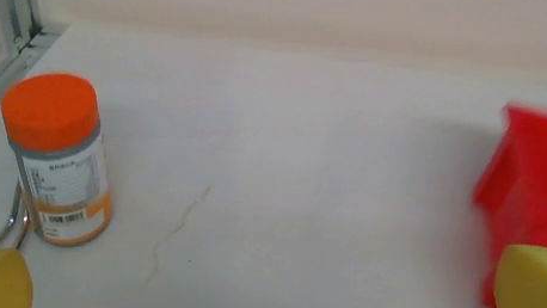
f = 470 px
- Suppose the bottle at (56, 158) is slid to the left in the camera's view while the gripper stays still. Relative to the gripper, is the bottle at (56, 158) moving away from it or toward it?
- away from it
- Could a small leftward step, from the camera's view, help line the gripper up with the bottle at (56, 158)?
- yes
